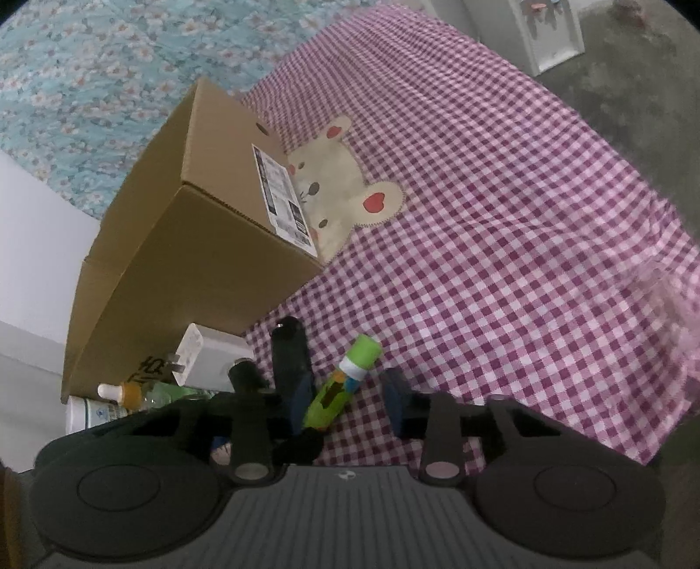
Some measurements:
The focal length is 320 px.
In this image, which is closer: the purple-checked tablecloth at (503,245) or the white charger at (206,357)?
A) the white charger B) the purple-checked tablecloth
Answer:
B
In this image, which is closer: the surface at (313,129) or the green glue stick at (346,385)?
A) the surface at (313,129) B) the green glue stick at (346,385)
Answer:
B
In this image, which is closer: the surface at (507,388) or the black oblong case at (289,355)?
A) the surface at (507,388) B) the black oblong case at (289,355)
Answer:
A
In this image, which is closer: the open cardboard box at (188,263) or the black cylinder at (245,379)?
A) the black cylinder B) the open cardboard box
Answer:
B
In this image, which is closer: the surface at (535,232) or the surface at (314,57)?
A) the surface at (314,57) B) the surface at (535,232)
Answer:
B
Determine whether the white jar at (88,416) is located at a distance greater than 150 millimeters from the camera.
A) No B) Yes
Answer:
B
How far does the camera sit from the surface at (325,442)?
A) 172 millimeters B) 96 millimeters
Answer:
A
